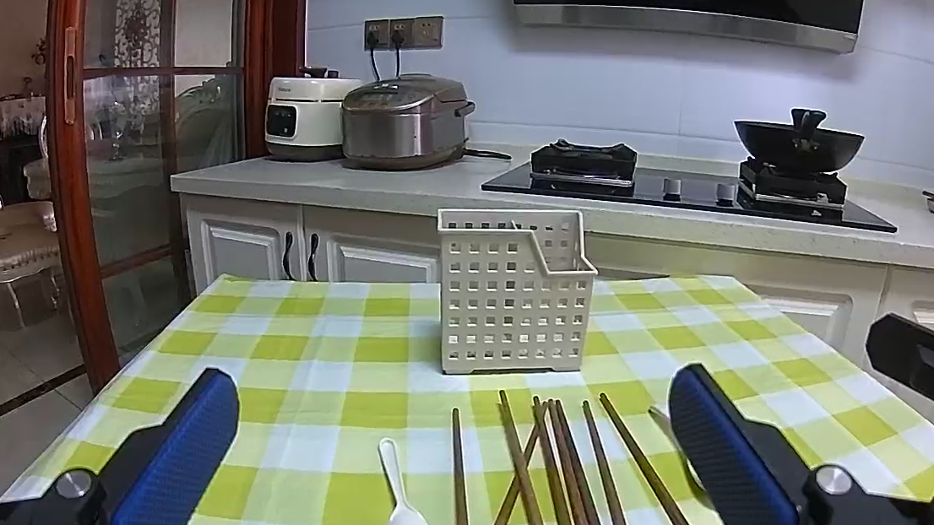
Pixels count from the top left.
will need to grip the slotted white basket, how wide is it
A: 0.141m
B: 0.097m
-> A
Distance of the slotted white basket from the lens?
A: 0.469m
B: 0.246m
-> A
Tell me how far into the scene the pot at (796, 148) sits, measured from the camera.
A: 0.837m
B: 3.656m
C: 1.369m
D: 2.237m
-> A
